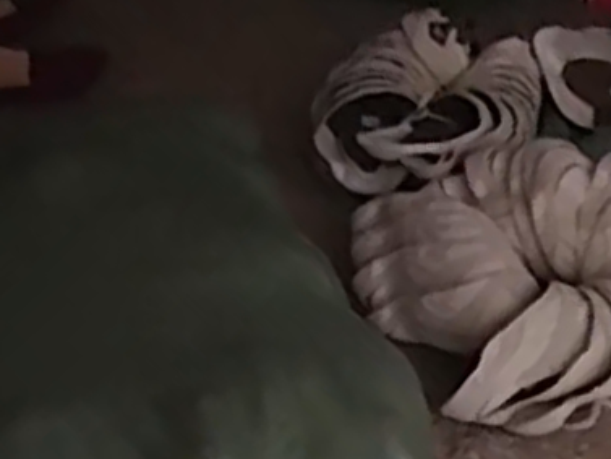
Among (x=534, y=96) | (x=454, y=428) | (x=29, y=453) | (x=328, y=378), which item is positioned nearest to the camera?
(x=29, y=453)

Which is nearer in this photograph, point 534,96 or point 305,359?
point 305,359

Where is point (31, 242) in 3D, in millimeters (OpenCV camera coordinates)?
(-220, 10, 930)

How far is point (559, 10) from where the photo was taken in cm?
198.5

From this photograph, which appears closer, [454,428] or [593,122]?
[454,428]

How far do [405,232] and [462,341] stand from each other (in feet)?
0.454

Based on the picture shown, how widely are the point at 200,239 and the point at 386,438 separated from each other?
0.802ft

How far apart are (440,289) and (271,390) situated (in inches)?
15.65

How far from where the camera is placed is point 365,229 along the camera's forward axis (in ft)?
4.369

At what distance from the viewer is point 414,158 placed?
140.1 centimetres

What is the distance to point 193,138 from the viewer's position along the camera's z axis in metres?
1.185

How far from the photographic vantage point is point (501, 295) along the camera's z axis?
1199 mm

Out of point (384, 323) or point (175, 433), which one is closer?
point (175, 433)

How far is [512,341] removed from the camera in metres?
1.145

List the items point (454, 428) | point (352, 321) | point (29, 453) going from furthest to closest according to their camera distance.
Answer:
point (454, 428) → point (352, 321) → point (29, 453)

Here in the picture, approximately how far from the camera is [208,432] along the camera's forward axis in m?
0.804

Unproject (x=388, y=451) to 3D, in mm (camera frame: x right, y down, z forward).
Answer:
(61, 163, 838)

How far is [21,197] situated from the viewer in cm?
100.7

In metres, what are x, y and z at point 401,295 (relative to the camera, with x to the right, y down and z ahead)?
(0.106, 0.073, 1.252)

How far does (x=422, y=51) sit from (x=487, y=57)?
102 mm

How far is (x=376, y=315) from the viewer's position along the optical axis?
1.271 metres

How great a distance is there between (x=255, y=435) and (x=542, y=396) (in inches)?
16.97

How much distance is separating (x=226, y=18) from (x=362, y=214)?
0.491 metres
